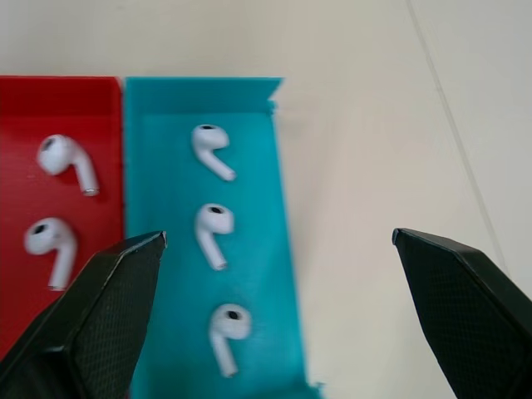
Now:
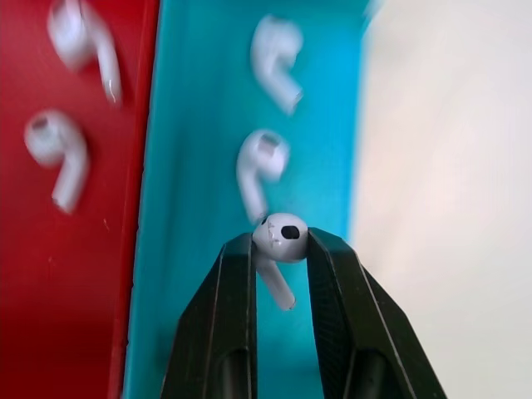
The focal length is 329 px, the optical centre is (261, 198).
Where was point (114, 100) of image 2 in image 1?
[94, 200]
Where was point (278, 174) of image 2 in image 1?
[228, 230]
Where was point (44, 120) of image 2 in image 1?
[37, 223]
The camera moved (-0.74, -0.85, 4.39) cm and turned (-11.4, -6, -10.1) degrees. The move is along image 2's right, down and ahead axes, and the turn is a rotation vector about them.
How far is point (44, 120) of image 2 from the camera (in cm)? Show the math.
Match in image 1: (37, 223)
Lens distortion: small
With the camera's turn undone = (37, 223) rotated by (11.4, 6, 10.1) degrees = (86, 123)
Shift in x = 86 - 44 = 42 px
Pixels from centre = 86 - 261 = -175 px
Depth = (focal length * move right - pixels from centre * move ahead) / shift = (329 * (-0.74) - (-175) * 4.39) / 42 = (-243.46 - (-768.25)) / 42 = 524.79 / 42 = 12.5 cm
